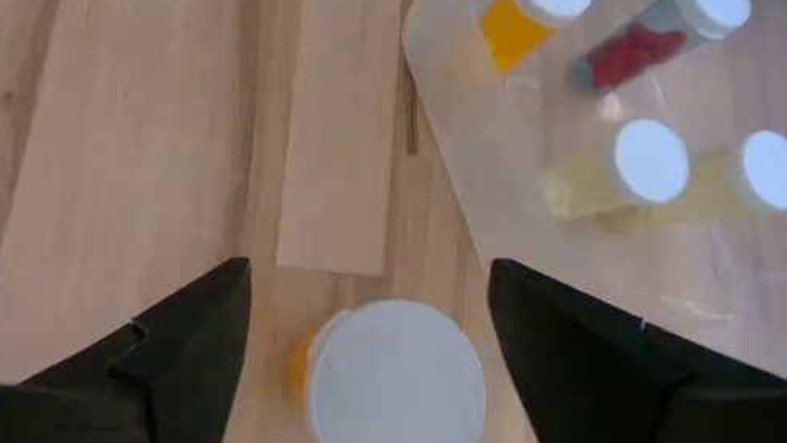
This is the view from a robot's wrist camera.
Across and up/down, how far is the white cap seen at (394, 383) from where the TCP is pointing?
[A] 1 cm right, then 3 cm up [B] 1 cm right, then 3 cm down
[B]
